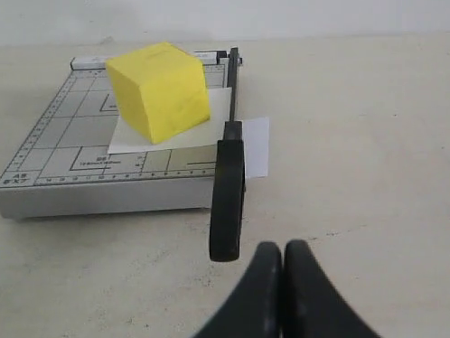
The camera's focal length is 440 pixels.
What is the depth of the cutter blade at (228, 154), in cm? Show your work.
Actual span ≈ 1.9 cm
Edge pixels: (217, 153), (244, 156)
Apparent span = √((244 - 217)² + (156 - 153)²) = 27 px
Distance from the camera = focal length × actual span / apparent span = 440 × 1.9 / 27 = 31.0 cm
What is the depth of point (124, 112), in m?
0.404
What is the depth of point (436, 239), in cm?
34.4
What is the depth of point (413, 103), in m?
0.502
